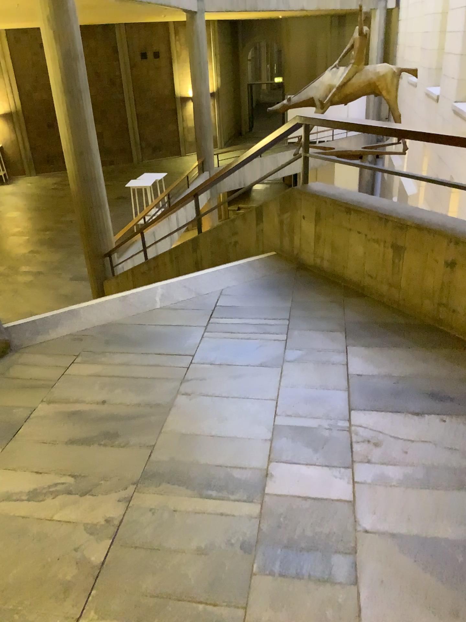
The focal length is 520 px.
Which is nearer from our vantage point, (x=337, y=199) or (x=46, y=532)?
(x=46, y=532)

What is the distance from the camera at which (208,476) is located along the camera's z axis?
1.87 m

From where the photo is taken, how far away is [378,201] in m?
2.96

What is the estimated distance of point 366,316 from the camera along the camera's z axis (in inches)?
113

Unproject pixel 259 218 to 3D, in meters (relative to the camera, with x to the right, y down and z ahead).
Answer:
(0.21, -0.66, 3.98)

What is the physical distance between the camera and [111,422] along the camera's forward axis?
2162 mm

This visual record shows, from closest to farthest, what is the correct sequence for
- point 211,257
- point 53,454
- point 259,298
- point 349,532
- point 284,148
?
point 349,532, point 53,454, point 259,298, point 284,148, point 211,257

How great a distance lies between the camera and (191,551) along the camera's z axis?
1.59 m

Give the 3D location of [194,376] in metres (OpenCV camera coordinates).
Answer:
(-0.18, 0.34, 2.44)

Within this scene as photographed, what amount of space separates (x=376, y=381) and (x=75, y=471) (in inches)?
51.9

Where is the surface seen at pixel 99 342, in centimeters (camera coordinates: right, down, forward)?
(-71, 21, 277)

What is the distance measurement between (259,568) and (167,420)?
2.57 feet

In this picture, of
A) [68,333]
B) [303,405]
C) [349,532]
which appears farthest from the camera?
[68,333]

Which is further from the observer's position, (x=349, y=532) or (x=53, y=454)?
(x=53, y=454)

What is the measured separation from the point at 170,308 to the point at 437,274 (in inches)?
59.3

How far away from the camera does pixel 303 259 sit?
3.55 m

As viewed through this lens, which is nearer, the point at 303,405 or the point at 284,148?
the point at 303,405

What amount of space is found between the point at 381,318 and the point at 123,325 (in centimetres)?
144

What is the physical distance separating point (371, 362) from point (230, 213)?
2.28 metres

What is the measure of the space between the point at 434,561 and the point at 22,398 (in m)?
1.79

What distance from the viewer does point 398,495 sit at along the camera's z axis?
5.69 ft

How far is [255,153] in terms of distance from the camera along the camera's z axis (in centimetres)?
405

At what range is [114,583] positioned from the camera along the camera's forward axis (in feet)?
4.96
